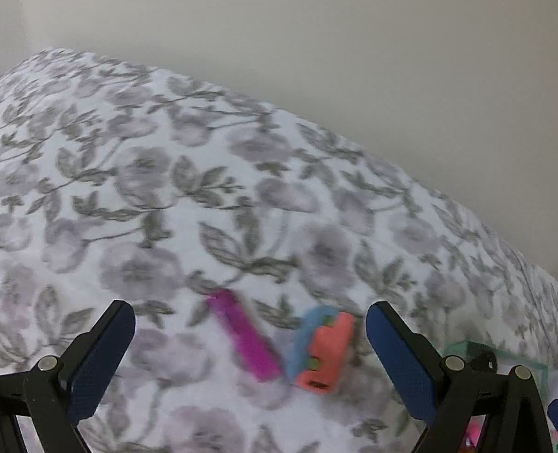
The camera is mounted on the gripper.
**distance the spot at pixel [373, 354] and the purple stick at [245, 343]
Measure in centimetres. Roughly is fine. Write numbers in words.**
Twelve centimetres

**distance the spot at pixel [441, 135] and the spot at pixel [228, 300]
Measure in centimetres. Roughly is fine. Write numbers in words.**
Thirty-four centimetres

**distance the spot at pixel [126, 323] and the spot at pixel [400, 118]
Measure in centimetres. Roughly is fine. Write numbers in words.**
Thirty-eight centimetres

